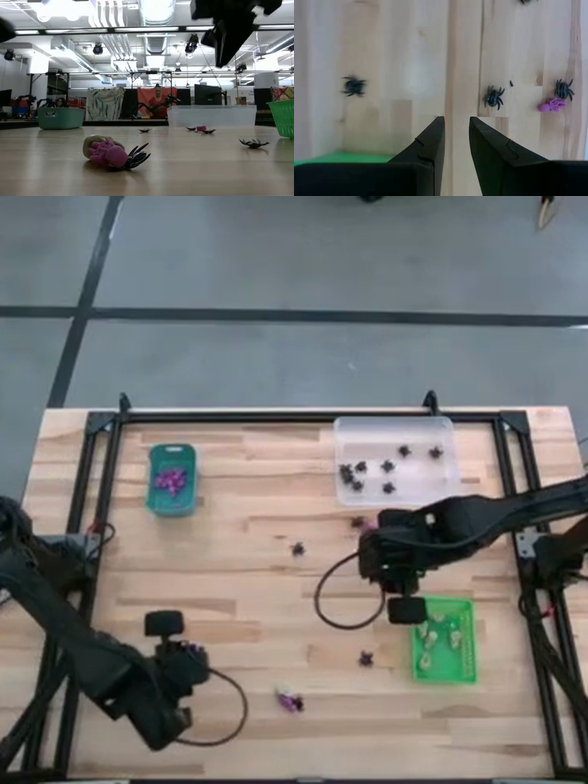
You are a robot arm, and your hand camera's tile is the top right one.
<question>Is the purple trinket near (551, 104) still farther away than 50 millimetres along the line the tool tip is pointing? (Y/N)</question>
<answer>Y</answer>
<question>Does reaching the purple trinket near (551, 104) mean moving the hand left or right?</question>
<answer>right</answer>
